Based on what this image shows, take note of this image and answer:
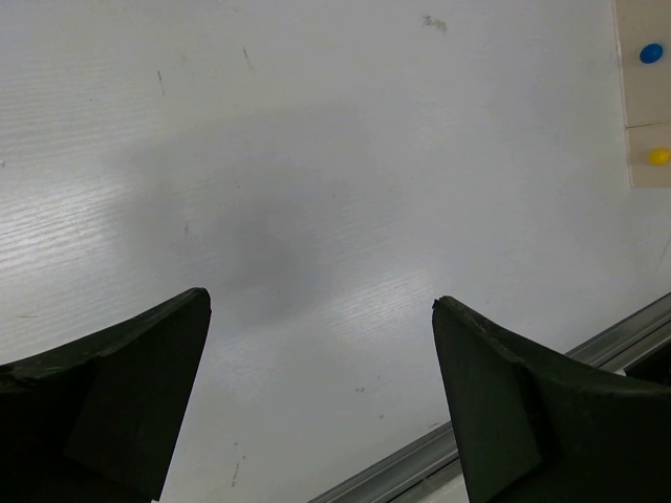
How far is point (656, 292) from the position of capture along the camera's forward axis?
1.825 feet

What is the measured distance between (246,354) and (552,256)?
1.149 ft

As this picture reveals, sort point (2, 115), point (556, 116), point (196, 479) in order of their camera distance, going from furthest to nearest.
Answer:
point (556, 116) → point (196, 479) → point (2, 115)

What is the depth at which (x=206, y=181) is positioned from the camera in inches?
11.88

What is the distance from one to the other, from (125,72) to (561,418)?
0.309 metres

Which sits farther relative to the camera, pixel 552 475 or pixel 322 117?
pixel 322 117

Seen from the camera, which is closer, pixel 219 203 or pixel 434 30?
pixel 219 203

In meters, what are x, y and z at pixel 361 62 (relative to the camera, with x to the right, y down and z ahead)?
(0.021, -0.159, 0.338)

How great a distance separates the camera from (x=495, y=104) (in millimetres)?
400

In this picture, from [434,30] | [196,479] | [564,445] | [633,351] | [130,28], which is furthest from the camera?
[633,351]

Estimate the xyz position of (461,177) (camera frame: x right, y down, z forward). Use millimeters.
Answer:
(121, -75, 395)

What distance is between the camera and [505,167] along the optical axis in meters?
0.416

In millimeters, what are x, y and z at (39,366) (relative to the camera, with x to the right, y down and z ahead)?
(-57, 21, 79)

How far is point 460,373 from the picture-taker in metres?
0.116

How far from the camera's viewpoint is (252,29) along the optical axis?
11.83 inches

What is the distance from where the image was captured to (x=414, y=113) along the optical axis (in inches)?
14.37

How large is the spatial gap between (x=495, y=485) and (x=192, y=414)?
28.3cm

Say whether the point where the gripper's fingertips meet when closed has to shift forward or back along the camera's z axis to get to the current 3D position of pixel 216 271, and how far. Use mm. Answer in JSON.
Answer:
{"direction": "forward", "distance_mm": 164}

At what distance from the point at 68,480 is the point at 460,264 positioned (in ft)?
1.238

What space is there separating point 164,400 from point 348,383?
27.9 cm

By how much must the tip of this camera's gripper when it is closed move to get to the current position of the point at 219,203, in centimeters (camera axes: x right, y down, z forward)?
(-8.1, -5.5, 15.9)

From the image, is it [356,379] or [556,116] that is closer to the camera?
[356,379]

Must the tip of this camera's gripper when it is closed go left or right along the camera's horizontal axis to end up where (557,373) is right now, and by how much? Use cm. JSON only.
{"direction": "right", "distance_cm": 4.8}

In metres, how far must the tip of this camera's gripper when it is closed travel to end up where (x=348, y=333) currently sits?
0.225

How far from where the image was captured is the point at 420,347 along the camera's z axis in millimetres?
403

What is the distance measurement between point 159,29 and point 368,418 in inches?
14.23

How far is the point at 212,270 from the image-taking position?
0.312 meters
